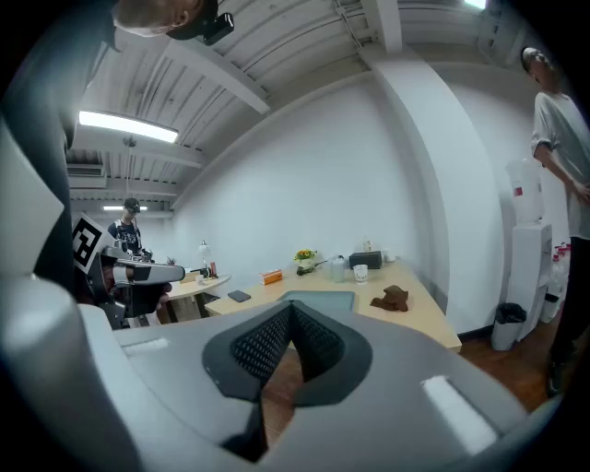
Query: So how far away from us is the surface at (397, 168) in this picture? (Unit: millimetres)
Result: around 941 mm
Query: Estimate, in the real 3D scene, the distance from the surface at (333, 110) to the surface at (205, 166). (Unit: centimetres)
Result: around 222.2 cm
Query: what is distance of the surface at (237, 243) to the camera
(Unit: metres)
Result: around 1.969 m
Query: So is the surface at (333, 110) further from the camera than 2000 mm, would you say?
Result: no
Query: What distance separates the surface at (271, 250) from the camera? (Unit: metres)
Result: around 1.677 m
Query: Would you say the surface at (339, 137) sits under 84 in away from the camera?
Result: yes
